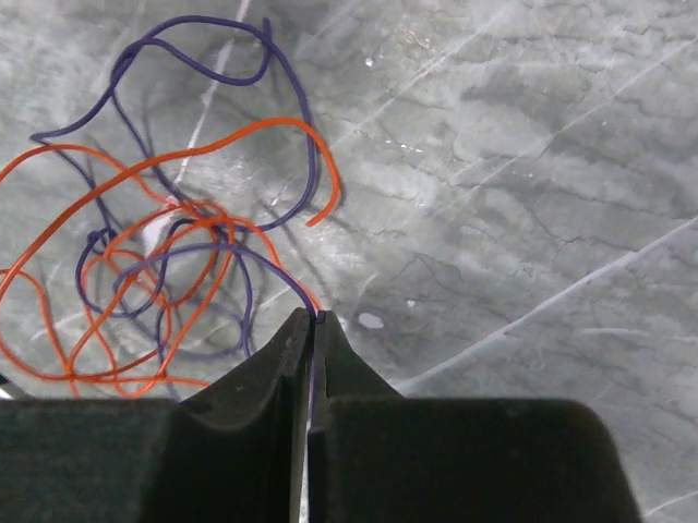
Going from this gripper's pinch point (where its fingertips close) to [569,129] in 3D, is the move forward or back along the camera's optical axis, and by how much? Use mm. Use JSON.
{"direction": "back", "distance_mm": 19}

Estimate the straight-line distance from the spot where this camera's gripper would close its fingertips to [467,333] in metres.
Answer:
0.050

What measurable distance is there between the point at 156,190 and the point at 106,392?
0.100m

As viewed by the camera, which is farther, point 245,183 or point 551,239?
point 245,183

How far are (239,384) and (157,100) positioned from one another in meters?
0.117

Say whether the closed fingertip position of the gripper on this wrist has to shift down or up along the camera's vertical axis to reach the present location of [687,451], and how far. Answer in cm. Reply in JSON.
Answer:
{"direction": "down", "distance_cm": 4.0}

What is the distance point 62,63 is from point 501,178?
0.516 feet

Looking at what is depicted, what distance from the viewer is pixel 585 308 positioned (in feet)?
0.467

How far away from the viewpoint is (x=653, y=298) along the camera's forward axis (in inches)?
5.38

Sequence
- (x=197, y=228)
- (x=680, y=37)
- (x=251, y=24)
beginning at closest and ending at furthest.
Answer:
(x=680, y=37), (x=251, y=24), (x=197, y=228)

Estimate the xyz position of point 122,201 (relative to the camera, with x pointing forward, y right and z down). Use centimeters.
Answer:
(17.5, -8.6, -2.3)

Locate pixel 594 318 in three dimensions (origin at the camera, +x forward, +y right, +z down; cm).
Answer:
(14.2, 7.3, 1.7)

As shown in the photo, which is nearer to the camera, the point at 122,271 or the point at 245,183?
the point at 245,183

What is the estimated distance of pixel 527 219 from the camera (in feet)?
0.458

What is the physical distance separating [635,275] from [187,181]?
0.145 metres

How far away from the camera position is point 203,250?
172 millimetres

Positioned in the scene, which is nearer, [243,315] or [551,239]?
[551,239]

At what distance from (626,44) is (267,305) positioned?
0.132 m

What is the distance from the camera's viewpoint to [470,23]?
129mm

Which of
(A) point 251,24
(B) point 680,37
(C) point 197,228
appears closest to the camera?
(B) point 680,37

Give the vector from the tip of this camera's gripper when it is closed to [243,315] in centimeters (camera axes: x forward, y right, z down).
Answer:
(2.6, -2.8, 0.2)

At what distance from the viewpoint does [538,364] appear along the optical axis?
0.151 meters

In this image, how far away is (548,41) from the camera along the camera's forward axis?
126mm

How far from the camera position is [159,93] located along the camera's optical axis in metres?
0.159

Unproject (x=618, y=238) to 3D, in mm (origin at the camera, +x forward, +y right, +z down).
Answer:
(135, 75, -7)

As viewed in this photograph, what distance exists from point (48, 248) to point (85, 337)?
40 mm

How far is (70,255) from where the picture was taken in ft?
0.621
